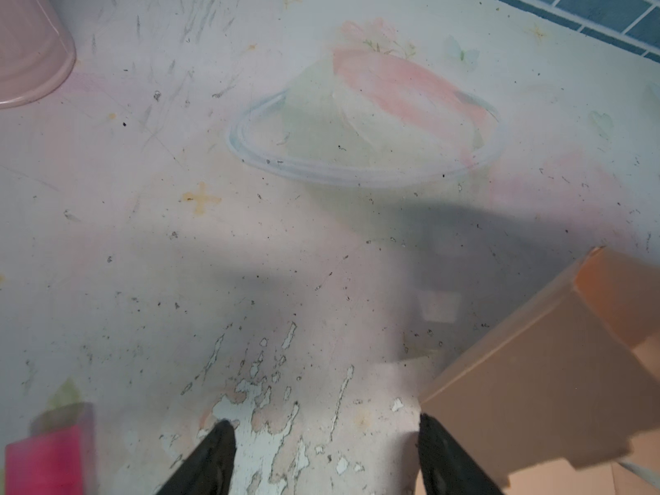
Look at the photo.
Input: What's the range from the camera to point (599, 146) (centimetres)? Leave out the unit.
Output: 33.6
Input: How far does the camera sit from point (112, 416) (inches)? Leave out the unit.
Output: 5.4
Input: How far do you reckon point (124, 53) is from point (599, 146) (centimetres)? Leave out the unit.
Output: 48.3
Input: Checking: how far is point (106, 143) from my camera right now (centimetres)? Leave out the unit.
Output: 18.5
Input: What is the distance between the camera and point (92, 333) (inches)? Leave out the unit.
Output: 5.8
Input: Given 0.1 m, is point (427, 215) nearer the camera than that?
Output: No.
